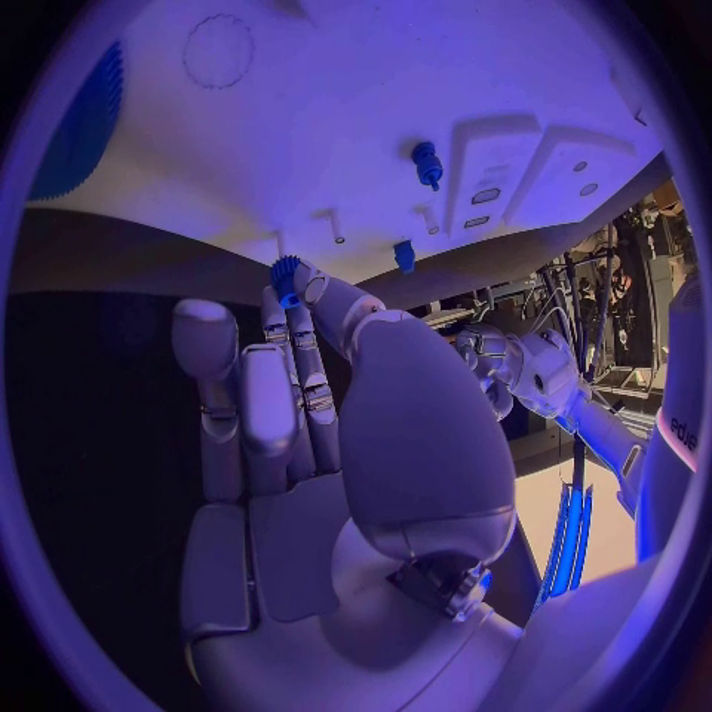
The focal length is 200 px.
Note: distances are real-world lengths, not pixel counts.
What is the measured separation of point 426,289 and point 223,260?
15.51 inches

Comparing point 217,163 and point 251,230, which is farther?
point 251,230

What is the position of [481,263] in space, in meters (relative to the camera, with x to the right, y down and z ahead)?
(0.229, -0.128, 0.295)

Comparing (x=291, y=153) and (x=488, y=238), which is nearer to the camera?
(x=291, y=153)

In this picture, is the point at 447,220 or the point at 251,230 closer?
the point at 251,230

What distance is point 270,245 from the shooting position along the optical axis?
0.139 meters

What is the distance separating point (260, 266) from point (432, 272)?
0.865 feet

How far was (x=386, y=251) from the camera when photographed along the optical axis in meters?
0.202

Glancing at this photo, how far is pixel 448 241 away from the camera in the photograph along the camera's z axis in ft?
0.649

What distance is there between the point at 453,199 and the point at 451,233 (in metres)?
0.053

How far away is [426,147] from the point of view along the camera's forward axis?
0.081m

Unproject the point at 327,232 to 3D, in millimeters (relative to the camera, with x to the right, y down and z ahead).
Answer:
(-19, -77, 145)

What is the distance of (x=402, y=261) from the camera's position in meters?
0.189

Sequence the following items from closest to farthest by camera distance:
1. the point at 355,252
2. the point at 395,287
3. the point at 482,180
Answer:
the point at 482,180, the point at 355,252, the point at 395,287

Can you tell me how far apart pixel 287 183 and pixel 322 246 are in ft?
0.246

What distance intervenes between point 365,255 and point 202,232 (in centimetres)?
15.2

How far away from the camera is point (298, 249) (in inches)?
6.26

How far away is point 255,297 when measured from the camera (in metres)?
0.240

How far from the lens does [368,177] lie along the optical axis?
0.330 ft

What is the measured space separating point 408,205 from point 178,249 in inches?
6.84

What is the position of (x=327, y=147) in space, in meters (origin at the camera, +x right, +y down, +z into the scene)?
(-0.012, -0.080, 0.077)

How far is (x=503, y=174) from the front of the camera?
9.0 centimetres

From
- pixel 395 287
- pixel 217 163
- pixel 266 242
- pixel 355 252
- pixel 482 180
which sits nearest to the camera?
pixel 217 163
